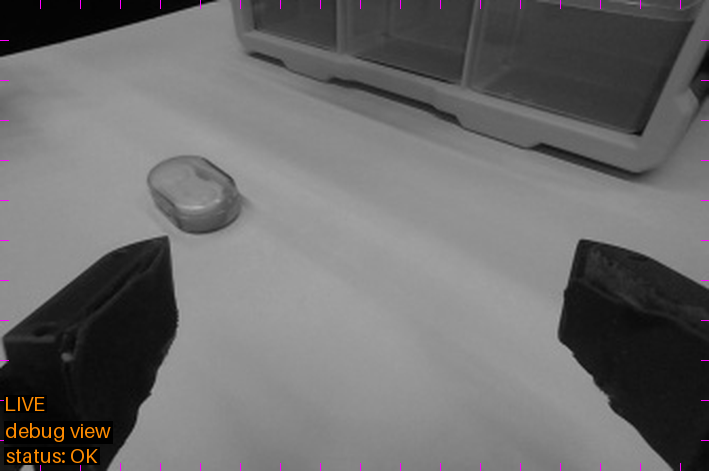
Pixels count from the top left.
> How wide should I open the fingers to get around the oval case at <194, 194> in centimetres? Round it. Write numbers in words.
four centimetres
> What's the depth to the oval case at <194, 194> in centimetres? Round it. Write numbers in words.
twenty-six centimetres
